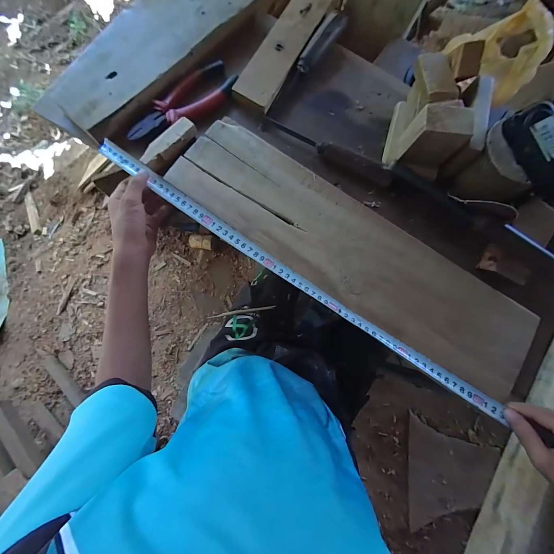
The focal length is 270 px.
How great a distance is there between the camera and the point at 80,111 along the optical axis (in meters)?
0.362

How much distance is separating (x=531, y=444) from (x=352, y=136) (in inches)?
17.92

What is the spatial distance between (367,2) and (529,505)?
0.919 meters

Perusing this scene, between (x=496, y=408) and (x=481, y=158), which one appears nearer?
(x=496, y=408)

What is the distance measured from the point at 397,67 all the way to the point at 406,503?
4.558 ft

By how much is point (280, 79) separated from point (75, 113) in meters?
0.294

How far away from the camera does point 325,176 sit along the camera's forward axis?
41.5 cm

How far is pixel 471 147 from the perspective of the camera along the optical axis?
0.365 metres

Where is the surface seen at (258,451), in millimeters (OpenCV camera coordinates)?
(-15, 147, 223)

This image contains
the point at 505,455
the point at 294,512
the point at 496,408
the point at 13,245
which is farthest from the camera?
the point at 13,245

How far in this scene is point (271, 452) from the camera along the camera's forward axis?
9.10 inches

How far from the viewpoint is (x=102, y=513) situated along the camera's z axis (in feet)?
0.502

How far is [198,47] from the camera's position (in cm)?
39.4

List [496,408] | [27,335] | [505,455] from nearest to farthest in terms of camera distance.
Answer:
[496,408]
[505,455]
[27,335]

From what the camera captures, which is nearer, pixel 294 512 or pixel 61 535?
pixel 61 535

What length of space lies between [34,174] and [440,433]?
2867 millimetres

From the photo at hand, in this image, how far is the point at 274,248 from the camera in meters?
0.354

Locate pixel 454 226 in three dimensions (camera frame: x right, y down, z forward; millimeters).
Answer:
(263, -74, 395)

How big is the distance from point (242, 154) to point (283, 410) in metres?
0.339

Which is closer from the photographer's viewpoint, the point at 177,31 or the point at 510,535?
the point at 510,535

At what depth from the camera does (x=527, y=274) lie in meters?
0.384

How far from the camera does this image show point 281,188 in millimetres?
377

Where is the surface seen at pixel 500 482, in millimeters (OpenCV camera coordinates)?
(291, 267, 345)
